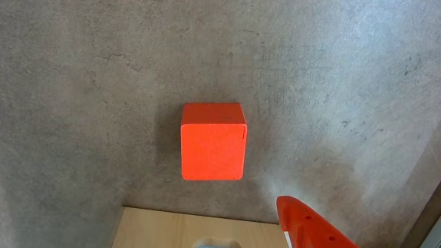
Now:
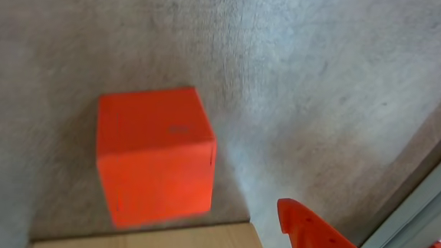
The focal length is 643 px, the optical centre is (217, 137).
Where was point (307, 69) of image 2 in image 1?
[316, 97]
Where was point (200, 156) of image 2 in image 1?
[237, 134]
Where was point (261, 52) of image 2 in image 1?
[282, 83]
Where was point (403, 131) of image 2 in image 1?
[402, 157]
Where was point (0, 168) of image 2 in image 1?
[120, 147]
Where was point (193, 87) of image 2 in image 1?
[239, 103]
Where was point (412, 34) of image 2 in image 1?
[390, 77]
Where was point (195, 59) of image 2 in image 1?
[239, 84]
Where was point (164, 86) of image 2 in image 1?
[220, 101]
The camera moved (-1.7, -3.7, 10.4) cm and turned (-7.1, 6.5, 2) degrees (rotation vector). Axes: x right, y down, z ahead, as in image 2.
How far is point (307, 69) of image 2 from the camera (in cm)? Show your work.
In image 1: (316, 97)
Lens distortion: small
Without the rotation = (316, 97) rotated by (7.1, -6.5, -2) degrees = (240, 15)
Disparity in x = 240 - 307 = -67 px
Pixels from centre = 240 - 217 = 23 px
Depth = (focal length * move right - pixels from centre * move ahead) / disparity = (643 * (-1.7) - 23 * 10.4) / (-67) = (-1093.1 - 239.2) / (-67) = -1332.3 / (-67) = 19.9 cm
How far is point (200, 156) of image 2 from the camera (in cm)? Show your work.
In image 1: (237, 134)
Lens distortion: small
Without the rotation = (237, 134) rotated by (7.1, -6.5, -2) degrees = (162, 54)
Disparity in y = 54 - 156 = -102 px
Pixels from centre = 54 - 137 = -83 px
Depth = (focal length * move down - pixels from centre * move ahead) / disparity = (643 * (-3.7) - (-83) * 10.4) / (-102) = (-2379.1 - (-863.2)) / (-102) = -1515.9 / (-102) = 14.9 cm
